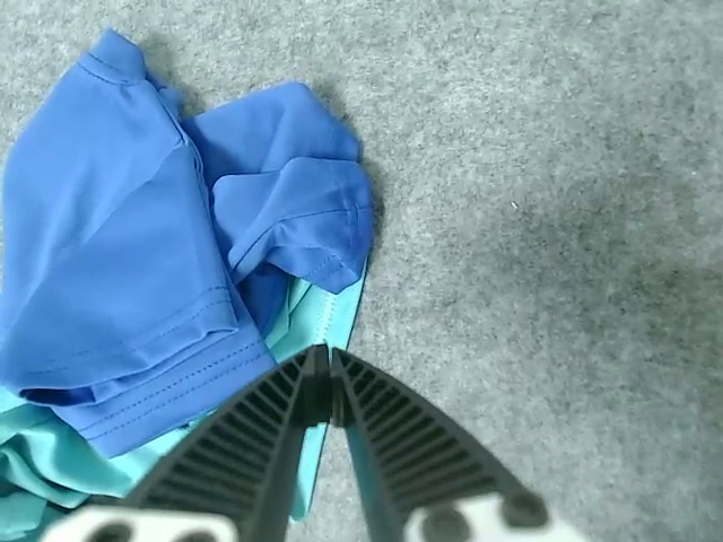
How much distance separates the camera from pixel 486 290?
17.6 cm

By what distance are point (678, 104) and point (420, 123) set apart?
84 millimetres

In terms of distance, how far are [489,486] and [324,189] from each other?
106 mm

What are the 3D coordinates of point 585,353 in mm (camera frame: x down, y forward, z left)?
(29, 170, -77)

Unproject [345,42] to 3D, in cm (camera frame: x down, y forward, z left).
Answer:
(-8.5, 19.5, 0.3)

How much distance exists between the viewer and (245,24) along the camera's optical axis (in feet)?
0.682

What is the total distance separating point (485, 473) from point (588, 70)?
5.78 inches

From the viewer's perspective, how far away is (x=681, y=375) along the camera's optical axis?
0.166 metres

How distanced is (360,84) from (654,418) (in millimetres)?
152

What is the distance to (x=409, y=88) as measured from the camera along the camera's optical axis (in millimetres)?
187

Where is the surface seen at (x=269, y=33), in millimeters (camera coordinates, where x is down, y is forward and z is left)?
(-93, 205, 33)

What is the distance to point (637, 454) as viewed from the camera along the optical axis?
16.6cm

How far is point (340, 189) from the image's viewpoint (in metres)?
0.167

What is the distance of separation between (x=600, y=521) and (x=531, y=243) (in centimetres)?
9.3

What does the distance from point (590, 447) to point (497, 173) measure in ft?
0.316

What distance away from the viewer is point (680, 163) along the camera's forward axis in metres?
0.169

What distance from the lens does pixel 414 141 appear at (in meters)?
0.184

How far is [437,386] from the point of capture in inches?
6.99
